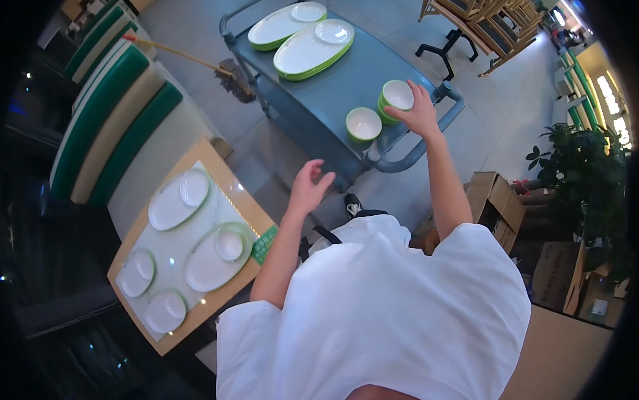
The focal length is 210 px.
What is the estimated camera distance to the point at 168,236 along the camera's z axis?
703 mm

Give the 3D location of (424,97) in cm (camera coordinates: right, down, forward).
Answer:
(25.4, -24.8, 42.0)

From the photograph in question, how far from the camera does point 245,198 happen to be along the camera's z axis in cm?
76.4

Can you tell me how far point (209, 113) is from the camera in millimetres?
1598

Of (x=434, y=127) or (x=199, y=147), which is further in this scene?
(x=199, y=147)

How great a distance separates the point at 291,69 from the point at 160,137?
98.8cm

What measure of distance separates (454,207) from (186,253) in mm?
887

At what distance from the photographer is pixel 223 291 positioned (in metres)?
0.702

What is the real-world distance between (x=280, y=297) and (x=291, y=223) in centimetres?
15.2

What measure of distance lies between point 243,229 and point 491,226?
120.1 cm

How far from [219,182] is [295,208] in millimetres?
466

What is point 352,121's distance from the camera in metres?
0.595

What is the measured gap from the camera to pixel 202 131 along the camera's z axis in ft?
3.410

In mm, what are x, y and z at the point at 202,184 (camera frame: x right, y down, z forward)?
(-457, -62, 731)

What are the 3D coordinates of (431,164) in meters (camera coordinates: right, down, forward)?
(0.244, -0.078, 0.409)

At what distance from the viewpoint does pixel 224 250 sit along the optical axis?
67.0 cm

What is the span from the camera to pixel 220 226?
72.8cm

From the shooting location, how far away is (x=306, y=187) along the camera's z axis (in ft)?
1.498

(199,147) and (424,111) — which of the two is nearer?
(424,111)

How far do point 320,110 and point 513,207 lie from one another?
1.132 m
